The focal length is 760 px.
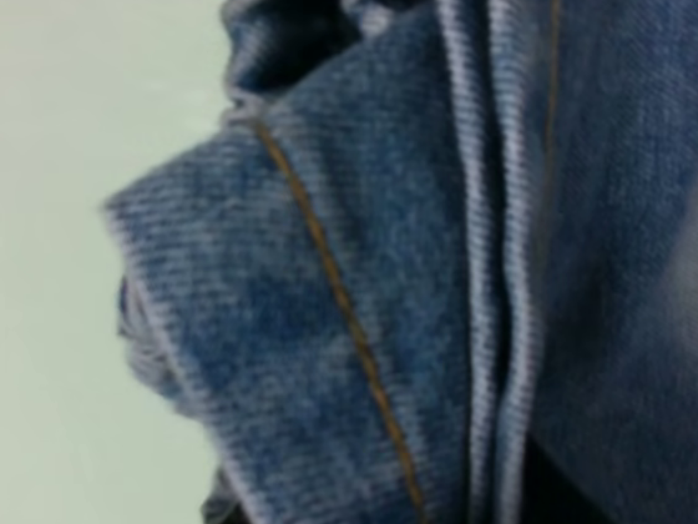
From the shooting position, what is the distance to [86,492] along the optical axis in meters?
0.257

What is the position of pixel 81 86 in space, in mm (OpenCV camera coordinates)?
(-78, -51, 225)

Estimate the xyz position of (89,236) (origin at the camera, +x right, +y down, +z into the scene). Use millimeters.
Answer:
(-80, -8, 236)

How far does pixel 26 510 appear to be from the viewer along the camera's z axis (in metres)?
0.261

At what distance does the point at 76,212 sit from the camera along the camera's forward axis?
235 mm

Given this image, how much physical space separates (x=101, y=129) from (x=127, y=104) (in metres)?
0.011

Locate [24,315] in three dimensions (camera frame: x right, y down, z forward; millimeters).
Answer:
(-103, 17, 245)

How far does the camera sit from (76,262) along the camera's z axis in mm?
239

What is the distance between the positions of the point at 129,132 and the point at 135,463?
0.353 feet

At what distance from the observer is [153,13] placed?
217mm

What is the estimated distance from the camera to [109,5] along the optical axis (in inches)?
8.59

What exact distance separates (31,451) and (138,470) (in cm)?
3.7

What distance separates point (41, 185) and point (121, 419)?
7.9 centimetres

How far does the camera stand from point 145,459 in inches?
9.89

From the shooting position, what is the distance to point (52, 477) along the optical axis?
0.258 metres

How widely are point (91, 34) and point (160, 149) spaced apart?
0.121 ft

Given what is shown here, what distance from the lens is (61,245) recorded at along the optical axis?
0.780ft

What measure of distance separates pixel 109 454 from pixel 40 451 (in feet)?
0.078
